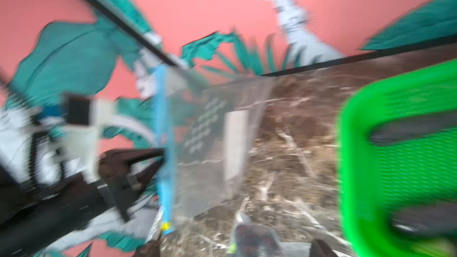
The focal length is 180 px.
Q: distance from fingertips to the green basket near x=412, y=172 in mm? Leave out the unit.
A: 361
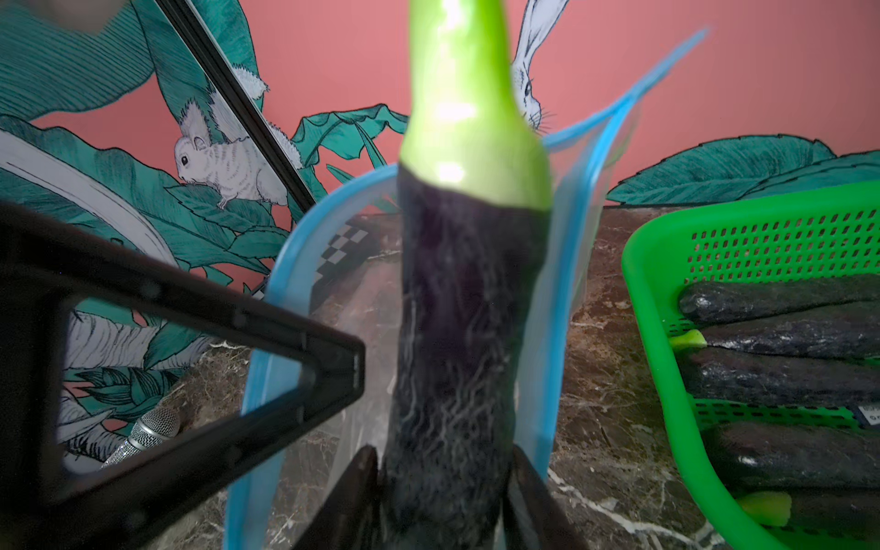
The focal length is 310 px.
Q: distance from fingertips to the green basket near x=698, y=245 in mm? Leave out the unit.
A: 327
